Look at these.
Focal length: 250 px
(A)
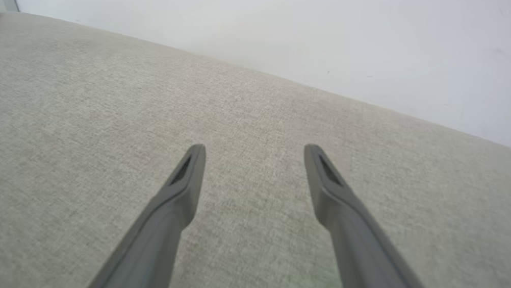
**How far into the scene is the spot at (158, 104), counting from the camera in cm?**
20.4 cm

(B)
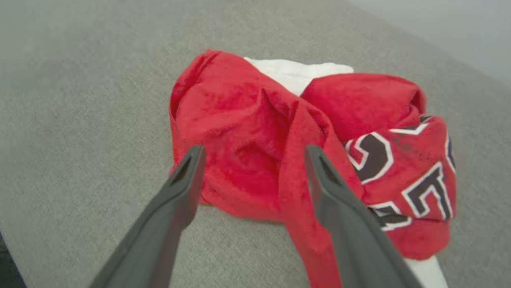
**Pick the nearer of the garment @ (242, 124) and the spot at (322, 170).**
the spot at (322, 170)

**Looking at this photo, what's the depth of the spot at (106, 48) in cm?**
28.5 cm

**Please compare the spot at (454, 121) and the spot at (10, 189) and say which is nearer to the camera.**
the spot at (10, 189)

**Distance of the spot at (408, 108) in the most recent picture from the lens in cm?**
16.4 cm

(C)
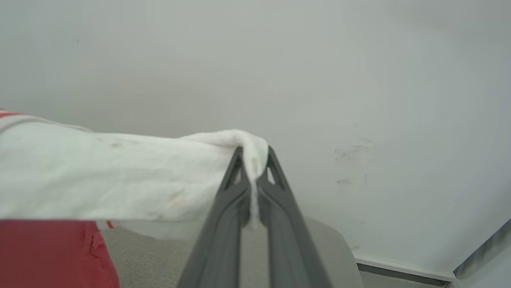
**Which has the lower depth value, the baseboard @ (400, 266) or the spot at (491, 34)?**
the spot at (491, 34)

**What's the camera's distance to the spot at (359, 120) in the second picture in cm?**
17.4 cm

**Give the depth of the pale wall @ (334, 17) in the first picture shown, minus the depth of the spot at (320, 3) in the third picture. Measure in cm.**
-7.2 cm

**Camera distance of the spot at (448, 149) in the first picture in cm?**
22.5 cm

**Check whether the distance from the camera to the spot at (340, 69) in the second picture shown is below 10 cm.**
no

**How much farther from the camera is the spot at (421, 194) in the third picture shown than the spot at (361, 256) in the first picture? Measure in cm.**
64.2 cm

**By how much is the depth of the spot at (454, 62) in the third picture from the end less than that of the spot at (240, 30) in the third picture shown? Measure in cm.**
14.3 cm

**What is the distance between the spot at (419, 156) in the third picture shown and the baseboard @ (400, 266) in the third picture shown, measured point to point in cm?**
45.5 cm

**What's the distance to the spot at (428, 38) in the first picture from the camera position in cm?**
38.4 cm

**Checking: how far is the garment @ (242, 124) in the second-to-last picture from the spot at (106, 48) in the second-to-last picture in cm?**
22.9 cm

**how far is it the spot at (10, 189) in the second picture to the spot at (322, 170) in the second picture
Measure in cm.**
28.3 cm

